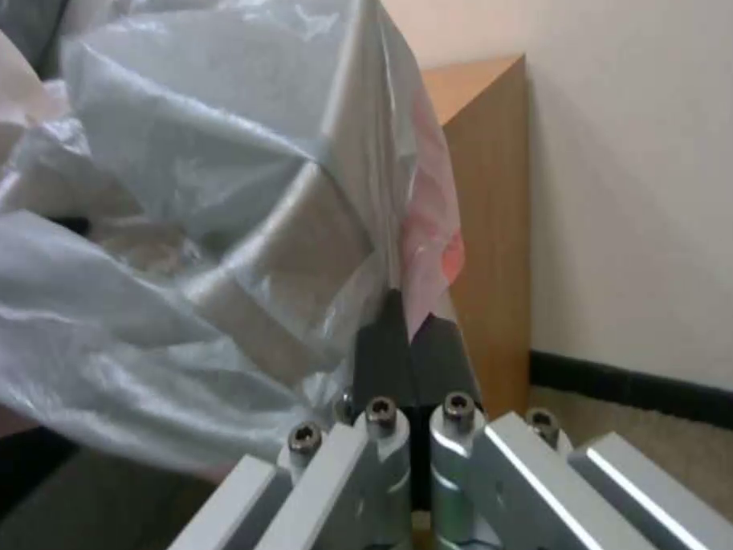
- Find the distance between point (704, 299) and the camera. Measure in cm.
- 52.3 cm, roughly.
- how far between point (592, 307) and point (486, 266)
Measure in cm.
- They're about 27.1 cm apart.
- Please determine how far apart point (729, 43) and point (620, 384) are. Measure in cm.
- About 38.9 cm, straight-line.
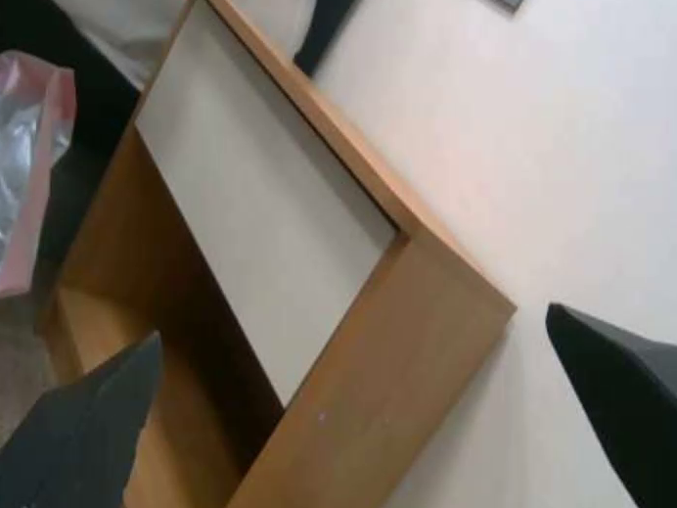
- Find the distance between the table at (258, 225) and the camera. Measure in cm.
- 45.4 cm, roughly.
- how far between point (379, 428) and the table at (258, 225)
Measure in cm.
- They're about 22.0 cm apart.
- Please determine how far apart point (444, 252) and point (516, 310) are. Measure in cm.
- About 25.4 cm, straight-line.
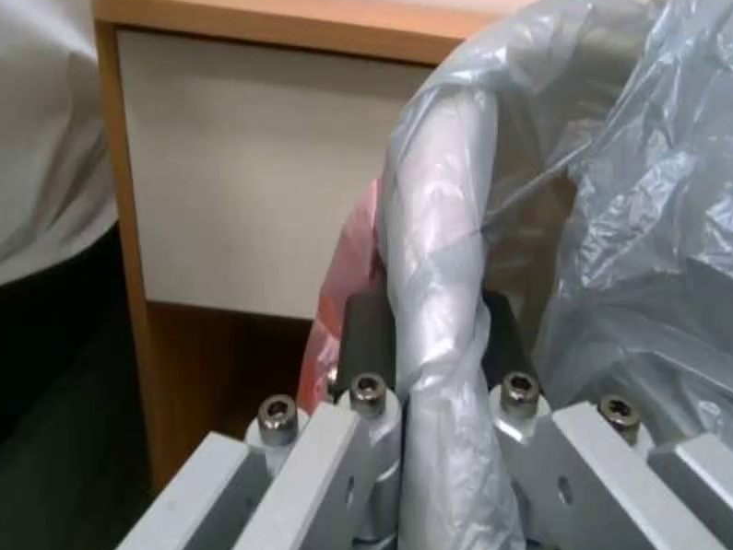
- Find the distance between point (96, 336) and the camera. Measure in cm.
- 47.9 cm, roughly.
- how far between point (123, 322) and the table at (209, 164)
Measure in cm.
- They're about 30.5 cm apart.
- Please determine how far apart point (195, 143) and point (33, 342) are. Measure in cm.
- About 21.1 cm, straight-line.
